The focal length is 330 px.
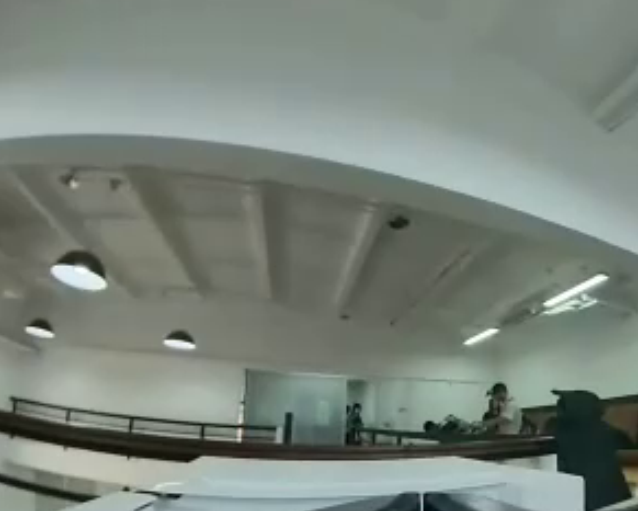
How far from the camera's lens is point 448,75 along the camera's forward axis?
1.96m

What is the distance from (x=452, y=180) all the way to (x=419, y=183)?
187 millimetres

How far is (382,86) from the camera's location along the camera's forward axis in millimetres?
1806

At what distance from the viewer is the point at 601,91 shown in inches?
78.75

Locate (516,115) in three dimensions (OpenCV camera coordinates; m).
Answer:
(1.227, -0.999, 1.924)

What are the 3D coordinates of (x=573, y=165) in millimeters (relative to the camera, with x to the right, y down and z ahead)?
(1646, -705, 1831)

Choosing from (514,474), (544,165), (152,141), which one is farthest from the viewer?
(544,165)

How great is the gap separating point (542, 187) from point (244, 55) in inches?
71.11

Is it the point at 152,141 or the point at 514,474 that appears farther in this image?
the point at 152,141

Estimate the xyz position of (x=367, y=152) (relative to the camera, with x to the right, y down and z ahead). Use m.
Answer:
(0.207, -0.481, 1.544)

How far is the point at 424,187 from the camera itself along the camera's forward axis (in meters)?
1.52

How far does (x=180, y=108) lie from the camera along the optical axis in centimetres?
154.8

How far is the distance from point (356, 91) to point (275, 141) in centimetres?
58.5

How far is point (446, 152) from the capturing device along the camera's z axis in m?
1.63

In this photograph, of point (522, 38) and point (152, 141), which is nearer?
point (152, 141)

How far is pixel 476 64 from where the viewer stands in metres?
2.08

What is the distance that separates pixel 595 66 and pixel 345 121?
2079 mm

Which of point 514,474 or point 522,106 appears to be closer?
point 514,474

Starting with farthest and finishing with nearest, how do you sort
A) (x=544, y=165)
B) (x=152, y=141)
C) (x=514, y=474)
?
(x=544, y=165) > (x=152, y=141) > (x=514, y=474)

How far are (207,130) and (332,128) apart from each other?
1.805 ft

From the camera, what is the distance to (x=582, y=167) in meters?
1.85

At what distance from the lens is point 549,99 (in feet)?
6.86

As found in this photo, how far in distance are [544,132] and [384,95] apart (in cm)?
114.5
